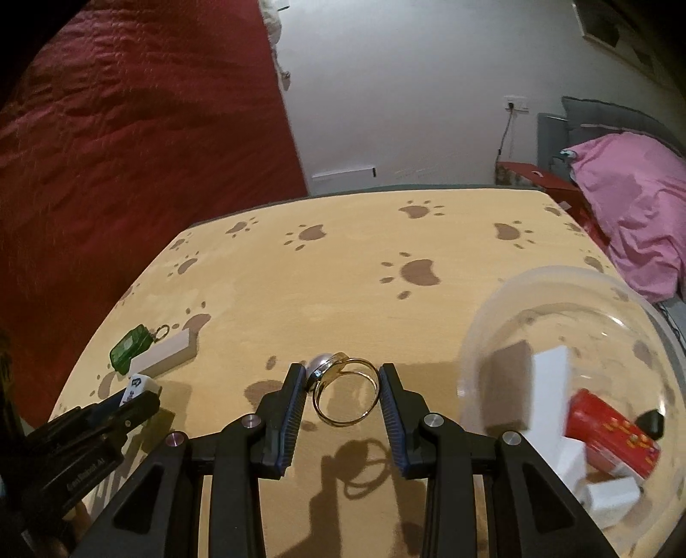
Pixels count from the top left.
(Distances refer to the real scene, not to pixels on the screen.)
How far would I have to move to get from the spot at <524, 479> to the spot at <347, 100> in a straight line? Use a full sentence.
The direct distance between the spot at <524, 479> and the spot at <347, 100> works out to 166.8 centimeters.
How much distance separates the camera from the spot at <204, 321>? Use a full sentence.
The depth at the spot at <204, 321> is 26.1 centimeters.
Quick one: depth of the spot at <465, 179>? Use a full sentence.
The depth of the spot at <465, 179> is 138.3 centimeters.
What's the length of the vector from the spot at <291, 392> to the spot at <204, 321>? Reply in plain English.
Straight-line distance, the spot at <291, 392> to the spot at <204, 321>: 21.6 centimeters.
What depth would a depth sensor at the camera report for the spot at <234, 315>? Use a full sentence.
The camera is separated from the spot at <234, 315> by 25.9 centimeters.
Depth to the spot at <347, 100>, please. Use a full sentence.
Relative to the camera, the spot at <347, 100> sits at a depth of 119.5 centimeters.
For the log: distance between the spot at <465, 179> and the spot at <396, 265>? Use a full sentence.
The distance separating the spot at <465, 179> and the spot at <396, 265> is roughly 149.9 centimeters.
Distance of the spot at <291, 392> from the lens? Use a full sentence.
The depth of the spot at <291, 392> is 9.2 centimeters.
